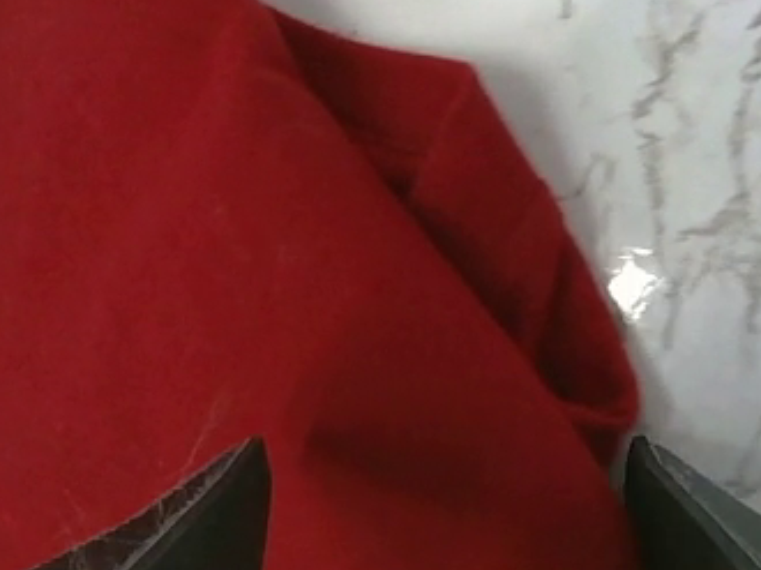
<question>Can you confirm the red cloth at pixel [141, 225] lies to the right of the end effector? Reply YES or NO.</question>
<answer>NO</answer>
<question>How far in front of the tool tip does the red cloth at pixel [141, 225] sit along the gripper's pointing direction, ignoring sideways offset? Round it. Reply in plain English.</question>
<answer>Around 0.05 m forward.</answer>
